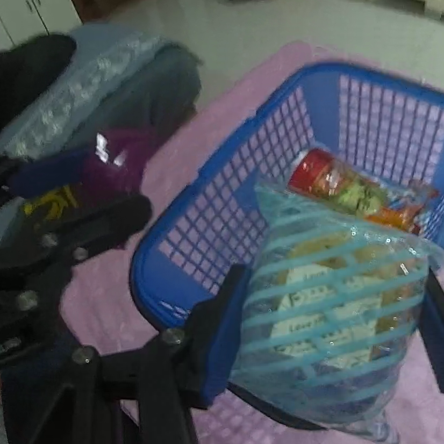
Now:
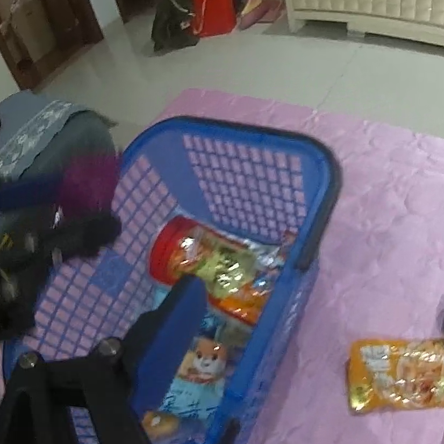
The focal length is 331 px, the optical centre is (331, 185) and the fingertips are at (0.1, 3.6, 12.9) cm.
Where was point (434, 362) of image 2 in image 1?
out of view
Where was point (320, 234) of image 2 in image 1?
out of view
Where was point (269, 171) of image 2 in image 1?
[417, 121]
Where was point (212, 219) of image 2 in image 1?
[337, 156]
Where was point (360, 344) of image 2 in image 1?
out of view
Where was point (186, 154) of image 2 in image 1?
[338, 94]
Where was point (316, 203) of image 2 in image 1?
out of view
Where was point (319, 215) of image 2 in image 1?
out of view
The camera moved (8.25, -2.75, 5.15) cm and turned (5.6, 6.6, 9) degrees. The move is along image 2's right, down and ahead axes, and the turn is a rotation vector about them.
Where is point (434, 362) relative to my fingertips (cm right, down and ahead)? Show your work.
In image 1: out of view, so can't triangulate
Depth ≈ 22.3 cm
Right of the camera ≈ 8.1 cm
Down from the camera ≈ 13.8 cm
From the fingertips = (right, down, depth) - fingertips = (8.1, 13.8, 22.3) - (0.1, 3.6, 12.9) = (8.0, 10.2, 9.4) cm
Between the fingers? no
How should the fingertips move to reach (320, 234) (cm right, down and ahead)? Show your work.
In image 1: out of view, so can't triangulate
Depth ≈ 17.6 cm
Right of the camera = (x - centre x) * depth / focal length = (320 - 331) * 17.6 / 331 = -0.6 cm
Down from the camera = (y - centre y) * depth / focal length = (234 - 185) * 17.6 / 331 = 2.6 cm
From the fingertips = (right, down, depth) - fingertips = (-0.6, 2.6, 17.6) - (0.1, 3.6, 12.9) = (-0.7, -1.0, 4.7) cm
Between the fingers? no
